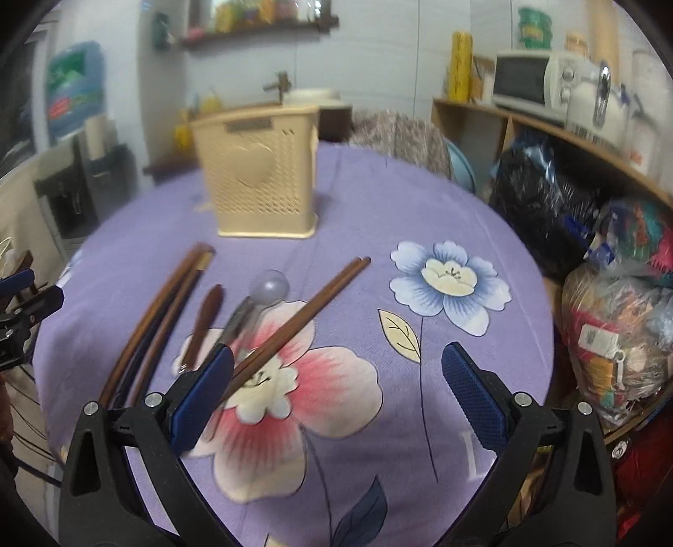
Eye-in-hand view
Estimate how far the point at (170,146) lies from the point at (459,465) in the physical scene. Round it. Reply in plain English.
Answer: They're about 139 cm apart.
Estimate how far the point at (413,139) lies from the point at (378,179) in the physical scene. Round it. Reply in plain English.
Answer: They're about 45 cm apart.
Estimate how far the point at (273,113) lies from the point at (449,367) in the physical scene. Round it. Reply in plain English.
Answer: They're about 26 cm apart.
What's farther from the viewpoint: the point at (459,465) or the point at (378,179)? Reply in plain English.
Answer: The point at (378,179), it's more distant.
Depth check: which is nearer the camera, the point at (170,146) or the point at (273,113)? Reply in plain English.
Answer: The point at (273,113) is nearer.
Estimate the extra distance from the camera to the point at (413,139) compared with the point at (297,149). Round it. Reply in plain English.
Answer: About 54 cm further away.
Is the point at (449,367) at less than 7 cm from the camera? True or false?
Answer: False.
